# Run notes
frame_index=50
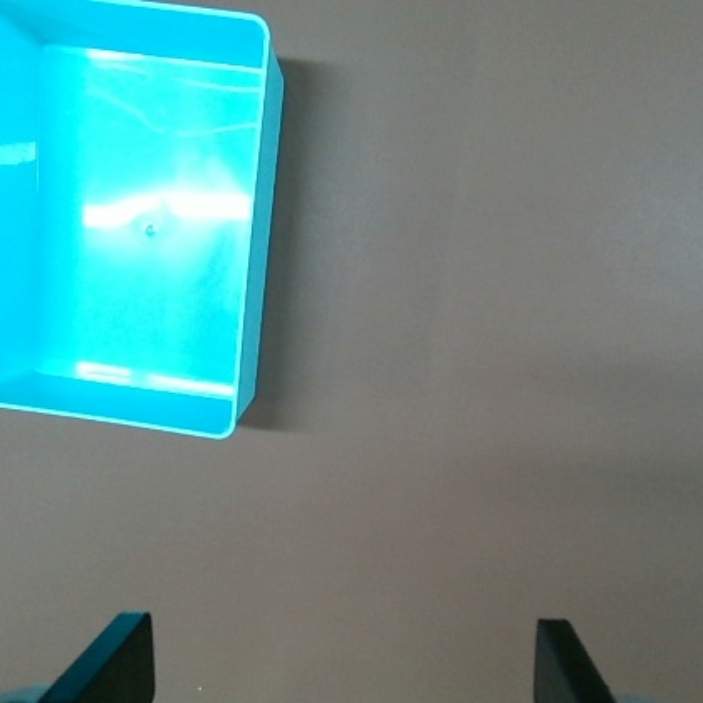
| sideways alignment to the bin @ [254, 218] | Left 96 millimeters. |
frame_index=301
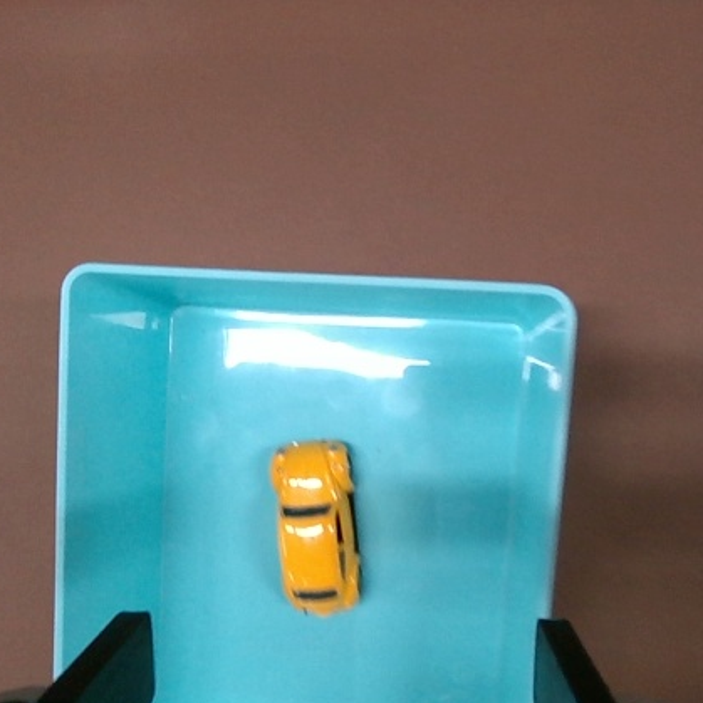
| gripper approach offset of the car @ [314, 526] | 204 millimeters. |
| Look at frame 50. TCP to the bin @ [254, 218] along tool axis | 371 millimeters. |
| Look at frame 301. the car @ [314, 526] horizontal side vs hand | Left. |
